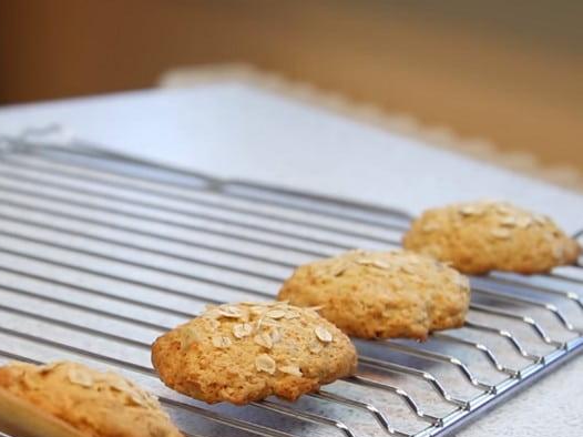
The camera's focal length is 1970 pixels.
The object referred to as the baked cookie near column 253, row 354 is roughly 6.7 cm long.
The baked cookie near column 253, row 354 has a depth from the camera of 65.7 cm.
